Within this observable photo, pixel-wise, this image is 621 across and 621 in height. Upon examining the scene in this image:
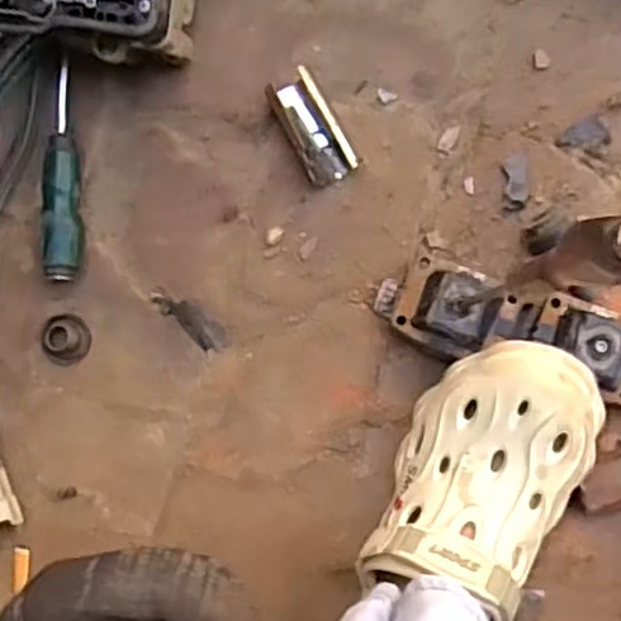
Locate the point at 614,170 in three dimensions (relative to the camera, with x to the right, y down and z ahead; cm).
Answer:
(20.6, -9.4, 57.2)

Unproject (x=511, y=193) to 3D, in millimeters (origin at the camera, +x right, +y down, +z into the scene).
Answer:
(135, -77, 564)

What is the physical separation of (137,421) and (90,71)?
24.7 centimetres

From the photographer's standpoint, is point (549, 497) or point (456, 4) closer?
point (549, 497)

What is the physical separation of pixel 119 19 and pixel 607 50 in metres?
0.318

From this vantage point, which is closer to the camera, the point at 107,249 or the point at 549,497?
the point at 549,497

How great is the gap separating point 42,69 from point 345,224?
0.772ft

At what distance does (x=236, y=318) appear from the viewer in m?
0.593

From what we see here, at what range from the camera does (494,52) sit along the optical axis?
580 mm

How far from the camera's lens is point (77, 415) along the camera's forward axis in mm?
607

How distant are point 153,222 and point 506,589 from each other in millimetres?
345

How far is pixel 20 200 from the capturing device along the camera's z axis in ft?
1.982

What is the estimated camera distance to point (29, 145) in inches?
23.79

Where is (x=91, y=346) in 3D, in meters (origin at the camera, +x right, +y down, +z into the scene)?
(-0.159, 0.027, 0.600)

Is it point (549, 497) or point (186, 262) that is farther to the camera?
point (186, 262)

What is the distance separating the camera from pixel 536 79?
0.578 m

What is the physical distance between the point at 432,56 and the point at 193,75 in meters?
0.166

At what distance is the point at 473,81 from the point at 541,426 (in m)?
0.248

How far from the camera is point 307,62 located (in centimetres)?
58.8

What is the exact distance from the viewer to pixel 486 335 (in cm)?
53.1

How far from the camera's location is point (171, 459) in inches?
23.32
